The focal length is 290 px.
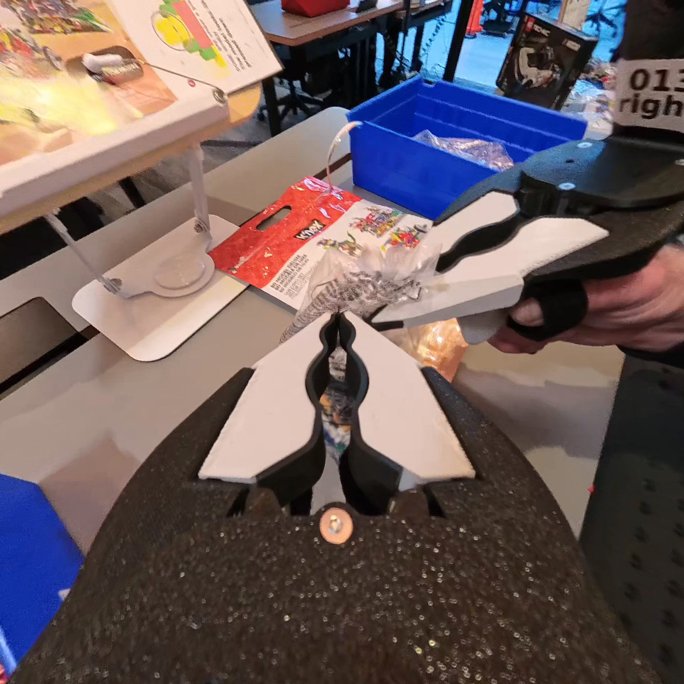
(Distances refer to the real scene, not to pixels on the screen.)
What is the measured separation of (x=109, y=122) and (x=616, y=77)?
322mm

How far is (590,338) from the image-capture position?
0.603ft

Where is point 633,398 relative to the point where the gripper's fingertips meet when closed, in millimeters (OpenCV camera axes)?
(288, 71, 132)

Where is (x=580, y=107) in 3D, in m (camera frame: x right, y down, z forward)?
(1.121, -1.103, 1.347)

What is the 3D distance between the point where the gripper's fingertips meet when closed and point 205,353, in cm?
23.0

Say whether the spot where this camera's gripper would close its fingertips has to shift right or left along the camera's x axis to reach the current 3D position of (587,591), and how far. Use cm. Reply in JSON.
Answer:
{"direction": "right", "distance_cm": 4.0}

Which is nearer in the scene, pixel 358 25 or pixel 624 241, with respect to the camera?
pixel 624 241

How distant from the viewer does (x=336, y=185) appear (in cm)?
50.2

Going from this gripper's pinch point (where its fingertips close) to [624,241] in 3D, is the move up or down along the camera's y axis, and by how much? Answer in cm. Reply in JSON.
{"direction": "up", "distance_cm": 2.4}

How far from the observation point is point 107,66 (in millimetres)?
220

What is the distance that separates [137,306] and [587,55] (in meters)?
1.795

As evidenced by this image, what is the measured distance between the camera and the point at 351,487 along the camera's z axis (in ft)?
0.822

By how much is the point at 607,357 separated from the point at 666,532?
0.174m

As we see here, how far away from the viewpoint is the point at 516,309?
0.454ft

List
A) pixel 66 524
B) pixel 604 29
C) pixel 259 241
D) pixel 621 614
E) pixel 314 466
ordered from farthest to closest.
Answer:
pixel 604 29
pixel 259 241
pixel 66 524
pixel 621 614
pixel 314 466

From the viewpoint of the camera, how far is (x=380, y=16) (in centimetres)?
207.9

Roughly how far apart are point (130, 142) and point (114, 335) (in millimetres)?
206

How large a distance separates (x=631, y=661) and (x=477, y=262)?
11.9 cm

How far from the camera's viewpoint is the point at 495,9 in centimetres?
424.0

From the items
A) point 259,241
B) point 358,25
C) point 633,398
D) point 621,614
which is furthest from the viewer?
point 358,25

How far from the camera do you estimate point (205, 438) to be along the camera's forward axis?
72 mm

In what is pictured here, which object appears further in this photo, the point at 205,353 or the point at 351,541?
the point at 205,353

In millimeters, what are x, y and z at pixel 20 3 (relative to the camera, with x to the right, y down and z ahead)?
(-221, -232, 197)

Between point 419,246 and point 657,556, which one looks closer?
point 419,246

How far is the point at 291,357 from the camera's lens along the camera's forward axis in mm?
100

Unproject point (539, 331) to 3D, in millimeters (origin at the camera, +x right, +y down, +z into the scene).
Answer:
(99, -5, 145)

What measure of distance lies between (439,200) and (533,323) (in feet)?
1.116
